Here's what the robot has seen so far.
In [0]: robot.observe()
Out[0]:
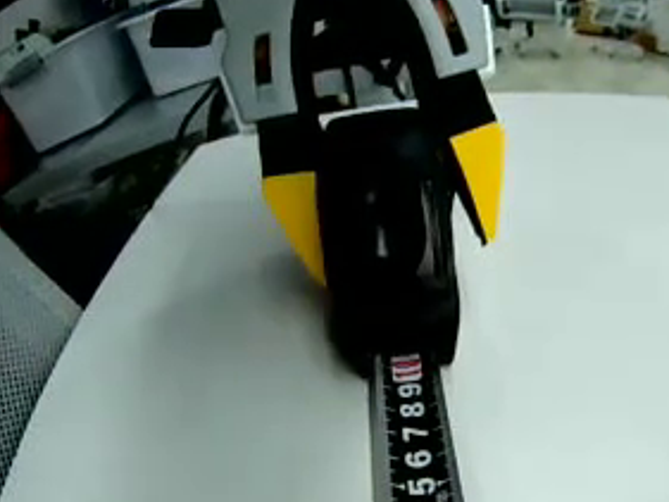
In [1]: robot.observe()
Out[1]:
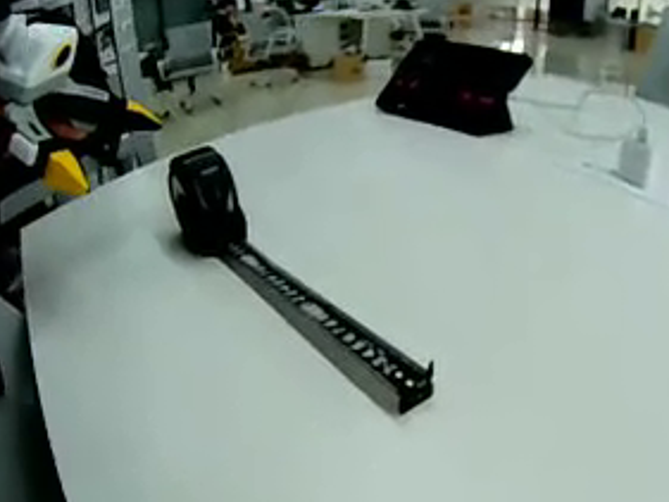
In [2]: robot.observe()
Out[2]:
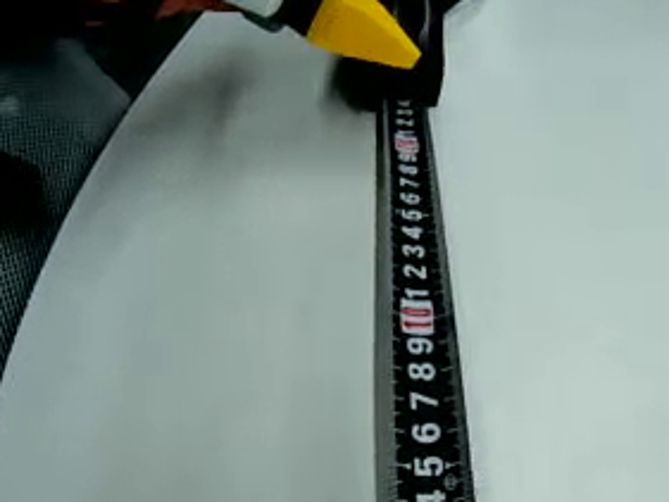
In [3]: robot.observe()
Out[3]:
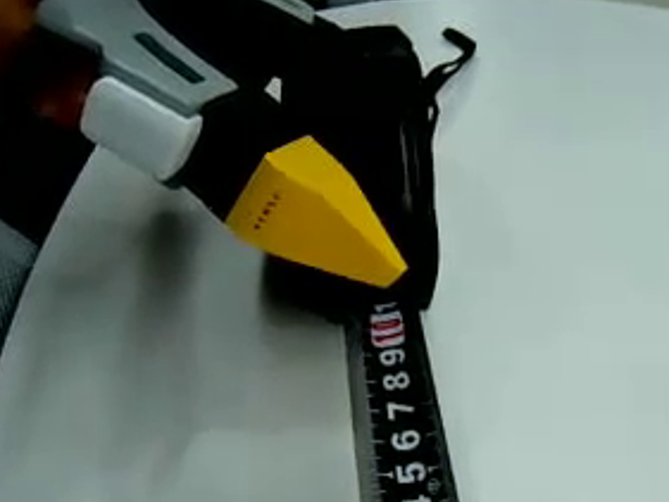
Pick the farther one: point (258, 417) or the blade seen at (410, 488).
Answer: point (258, 417)
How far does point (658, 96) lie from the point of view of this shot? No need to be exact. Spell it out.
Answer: twenty-seven centimetres
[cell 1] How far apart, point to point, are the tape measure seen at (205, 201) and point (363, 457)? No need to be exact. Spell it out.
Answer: twenty-seven centimetres
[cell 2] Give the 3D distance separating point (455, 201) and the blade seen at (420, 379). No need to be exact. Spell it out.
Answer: nine centimetres
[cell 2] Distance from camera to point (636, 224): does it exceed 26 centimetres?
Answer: no
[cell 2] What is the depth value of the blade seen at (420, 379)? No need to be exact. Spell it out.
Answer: fourteen centimetres
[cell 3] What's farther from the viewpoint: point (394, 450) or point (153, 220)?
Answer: point (153, 220)
